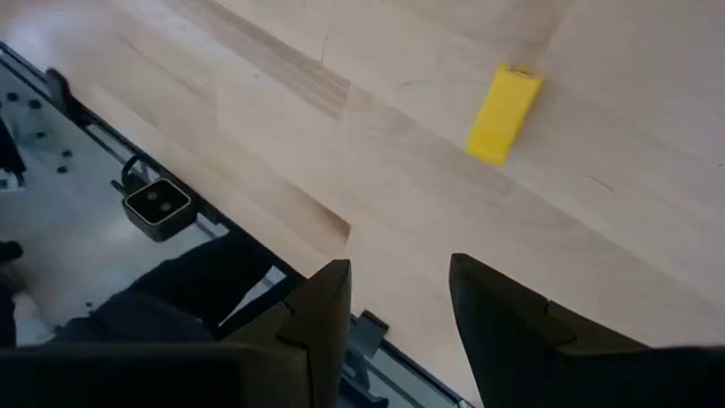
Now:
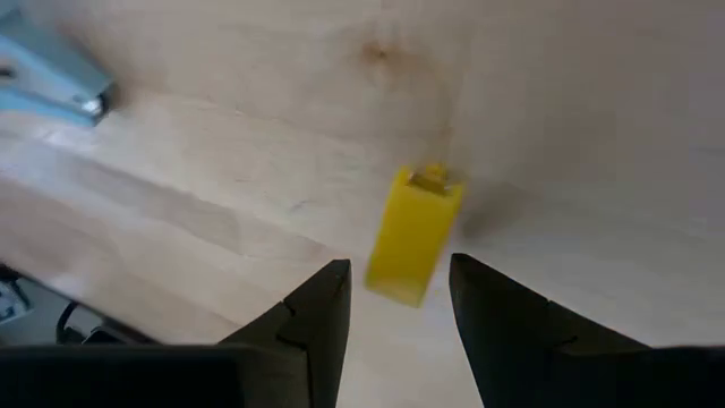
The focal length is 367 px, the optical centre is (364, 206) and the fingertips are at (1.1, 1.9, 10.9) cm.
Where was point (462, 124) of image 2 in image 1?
[557, 39]
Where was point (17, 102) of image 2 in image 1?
out of view
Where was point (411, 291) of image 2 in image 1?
[497, 152]
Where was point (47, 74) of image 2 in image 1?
out of view
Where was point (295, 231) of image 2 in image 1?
[394, 106]
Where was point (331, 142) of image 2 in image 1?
[455, 36]
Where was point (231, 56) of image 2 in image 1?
out of view
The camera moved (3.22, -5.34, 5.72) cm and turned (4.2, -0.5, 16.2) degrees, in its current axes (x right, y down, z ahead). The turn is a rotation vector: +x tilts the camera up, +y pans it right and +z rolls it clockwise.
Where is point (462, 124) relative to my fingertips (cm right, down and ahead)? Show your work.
In image 1: (557, 39)
Lens distortion: small
With the camera's turn undone = (557, 39) rotated by (-4.2, 0.5, -16.2) degrees = (505, 24)
Disparity in y = 24 - 124 = -100 px
Pixels from centre = 24 - 206 = -182 px
Depth = (focal length · move down - pixels from centre · move ahead) / disparity = (367 · (-5.34) - (-182) · 5.72) / (-100) = (-1959.78 - (-1041.04)) / (-100) = -918.74 / (-100) = 9.2 cm
Right of the camera = (x - centre x) · depth / focal length = (462 - 364) · 9.2 / 367 = 2.5 cm
Down from the camera = (y - centre y) · depth / focal length = (124 - 206) · 9.2 / 367 = -2.1 cm
Offset = (right, down, depth) - fingertips = (2.5, -2.1, 9.2) - (1.1, 1.9, 10.9) = (1.4, -4.0, -1.7) cm
Would the fingertips close on that exact spot? no
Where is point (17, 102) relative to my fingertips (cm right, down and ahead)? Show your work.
In image 1: out of view, so can't triangulate
Depth by eye ≈ 13.3 cm
Right of the camera = (x - centre x) · depth / focal length = (17 - 364) · 13.3 / 367 = -12.6 cm
Down from the camera = (y - centre y) · depth / focal length = (102 - 206) · 13.3 / 367 = -3.8 cm
Offset = (right, down, depth) - fingertips = (-12.6, -3.8, 13.3) - (1.1, 1.9, 10.9) = (-13.7, -5.7, 2.4) cm
Would the fingertips close on that exact spot? no
